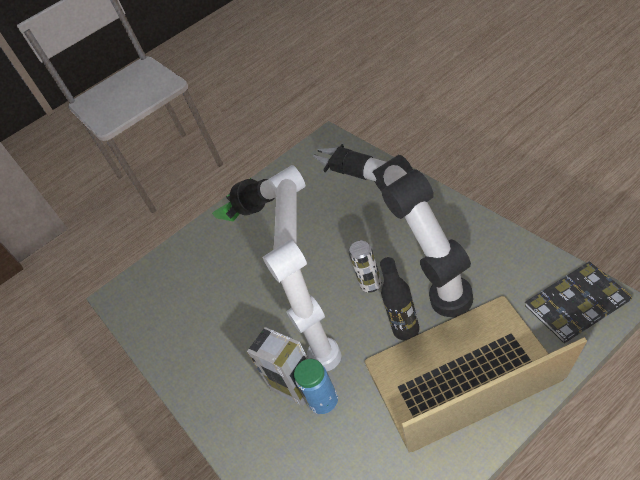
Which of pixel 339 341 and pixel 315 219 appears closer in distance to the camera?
pixel 339 341

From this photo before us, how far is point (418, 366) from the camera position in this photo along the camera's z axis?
137.2 centimetres

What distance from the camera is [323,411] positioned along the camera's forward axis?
1.354 metres

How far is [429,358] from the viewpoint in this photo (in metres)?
1.378

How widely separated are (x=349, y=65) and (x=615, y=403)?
2155 millimetres

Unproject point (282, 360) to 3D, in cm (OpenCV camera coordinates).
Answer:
(-7.4, 23.6, 129.0)

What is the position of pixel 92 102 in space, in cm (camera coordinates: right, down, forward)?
(-99.5, -60.2, 287.7)

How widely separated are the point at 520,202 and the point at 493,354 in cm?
125.8

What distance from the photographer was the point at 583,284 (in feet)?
4.590

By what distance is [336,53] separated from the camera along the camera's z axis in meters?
3.504

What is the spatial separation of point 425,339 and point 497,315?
16.2 centimetres

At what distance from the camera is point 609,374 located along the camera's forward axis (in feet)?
6.376

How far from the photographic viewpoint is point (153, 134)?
11.264ft

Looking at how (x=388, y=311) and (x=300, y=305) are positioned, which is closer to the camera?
(x=300, y=305)

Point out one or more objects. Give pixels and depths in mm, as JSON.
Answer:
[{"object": "can", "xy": [365, 266], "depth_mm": 1476}, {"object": "book", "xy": [577, 301], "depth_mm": 1375}]

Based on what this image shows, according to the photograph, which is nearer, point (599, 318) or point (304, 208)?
point (599, 318)

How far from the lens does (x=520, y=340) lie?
1.352m

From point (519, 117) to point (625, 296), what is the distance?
159.2 centimetres
